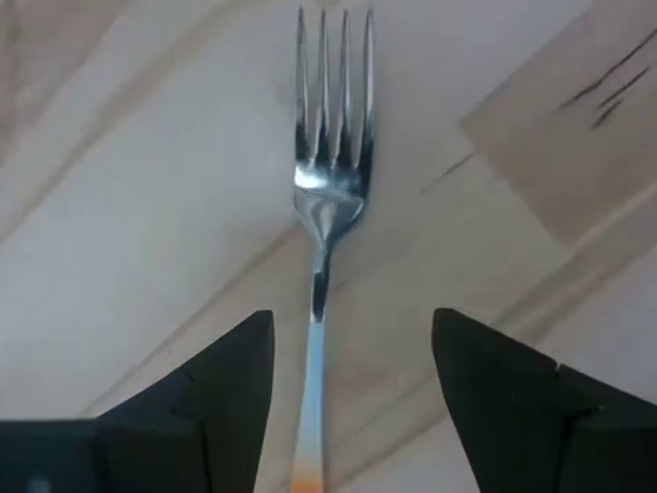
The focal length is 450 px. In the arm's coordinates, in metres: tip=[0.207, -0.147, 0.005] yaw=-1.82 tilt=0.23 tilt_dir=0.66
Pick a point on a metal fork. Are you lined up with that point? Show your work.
Metal fork: pixel (326, 207)
Going straight down, the gripper lands at: (362, 292)
Offset right in the picture ≈ -0.012 m
Offset up in the picture ≈ 0.025 m
Picture right, in the arm's axes = (cos(yaw), sin(yaw)) = (cos(-1.82), sin(-1.82)) = (-0.247, -0.969)
Picture up, in the arm's axes = (-sin(yaw), cos(yaw)) = (0.969, -0.247)
Move = offset right × picture right + offset up × picture up = -0.012 × (-0.247, -0.969) + 0.025 × (0.969, -0.247) = (0.027, 0.005) m
New position = tip + move = (0.207, -0.147) + (0.027, 0.005) = (0.234, -0.142) m
Length of the move = √(0.027² + 0.005²) = 0.027 m
Lined up (within 0.02 m)? 0.027 ≥ 0.02, so no
